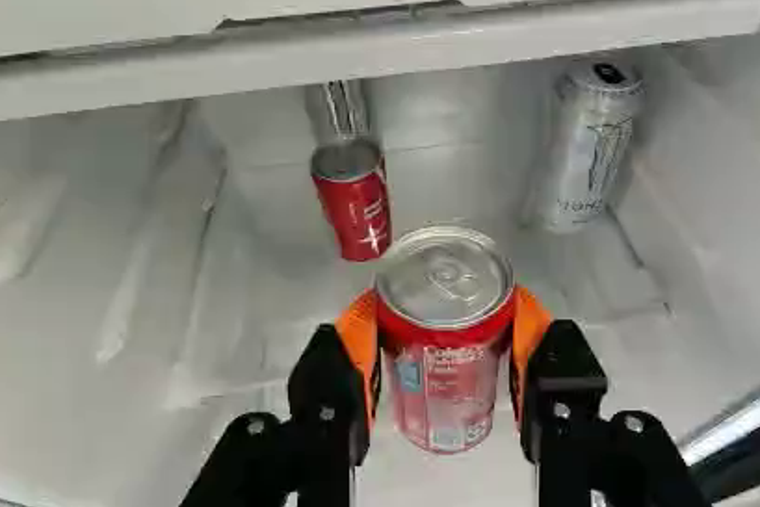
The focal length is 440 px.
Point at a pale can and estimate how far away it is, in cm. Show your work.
Location: (588, 147)
Endpoints: (548, 136), (625, 156)
Size in pixels = √((625 - 548)² + (156 - 136)²) = 80 px
Physical size ≈ 6.1 cm
Distance = focal length · physical size / size in pixels = 440 · 6.1 / 80 = 33.5 cm
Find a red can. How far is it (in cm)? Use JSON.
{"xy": [445, 359], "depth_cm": 17.3}
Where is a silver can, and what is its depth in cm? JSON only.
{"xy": [337, 108], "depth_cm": 37.9}
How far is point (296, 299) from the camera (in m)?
0.559
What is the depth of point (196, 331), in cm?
36.6
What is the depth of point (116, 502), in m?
0.251
